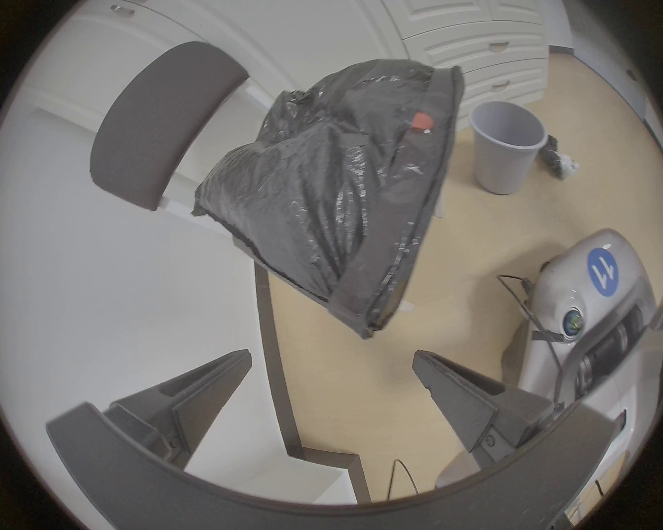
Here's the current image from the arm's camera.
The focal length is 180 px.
(1) please estimate depth for the spot at (382, 128)
[centimeters] No need to be exact.
Solution: 14 cm.
(2) The spot at (226, 347) further away than the spot at (441, 302)? (yes/no)
Solution: Yes.
(3) What's the distance from my viewpoint to the spot at (447, 120), in centimeters? No need to be exact.
Solution: 13 cm.
(4) Checking: how far is the spot at (395, 179) from my camera right now, in centimeters? No need to be exact.
Solution: 12 cm.
(5) Tell me the distance from the viewpoint to the spot at (269, 119). [centimeters] No need to be exact.
Solution: 33 cm.
(6) What is the true 3D distance from the spot at (447, 120) to the spot at (382, 128), in centimeters? No need to be exact.
Solution: 7 cm.
(7) How far is the spot at (226, 347) to the spot at (395, 179), in centimeters? No need to be exact.
Solution: 75 cm.
